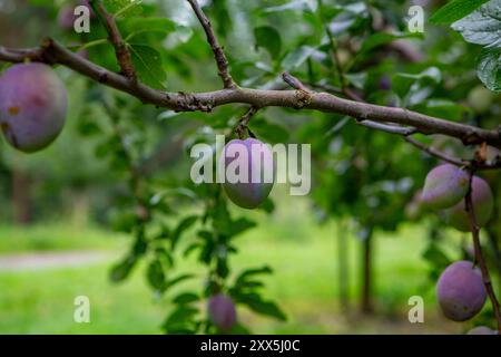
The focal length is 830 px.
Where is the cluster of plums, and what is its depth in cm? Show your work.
Position in the image: (454, 213)
Edge pixels: (450, 164), (470, 331)
Span in the image = sqrt((470 - 450)^2 + (331 - 164)^2) = 168 px
True span ≈ 13.6 cm
Depth = focal length * true span / span in the image = 830 * 13.6 / 168 = 67.2 cm
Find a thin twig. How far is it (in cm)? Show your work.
Position in the image: (389, 127)
Edge pixels: (357, 123), (416, 132)
Span in the image = sqrt((416 - 357)^2 + (132 - 123)^2) = 60 px
True span ≈ 4.6 cm
Depth = focal length * true span / span in the image = 830 * 4.6 / 60 = 63.6 cm
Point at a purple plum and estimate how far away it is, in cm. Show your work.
Position in the image: (246, 172)
Edge pixels: (246, 140), (251, 208)
Span in the image = sqrt((251 - 246)^2 + (208 - 140)^2) = 68 px
True span ≈ 4.6 cm
Depth = focal length * true span / span in the image = 830 * 4.6 / 68 = 56.1 cm
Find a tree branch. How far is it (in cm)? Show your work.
Position in the image: (436, 153)
Edge pixels: (404, 138), (467, 165)
Span in the image = sqrt((467 - 404)^2 + (165 - 138)^2) = 69 px
True span ≈ 5.6 cm
Depth = focal length * true span / span in the image = 830 * 5.6 / 69 = 67.4 cm
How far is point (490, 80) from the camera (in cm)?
61.3
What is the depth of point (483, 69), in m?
0.619
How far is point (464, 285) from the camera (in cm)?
67.5
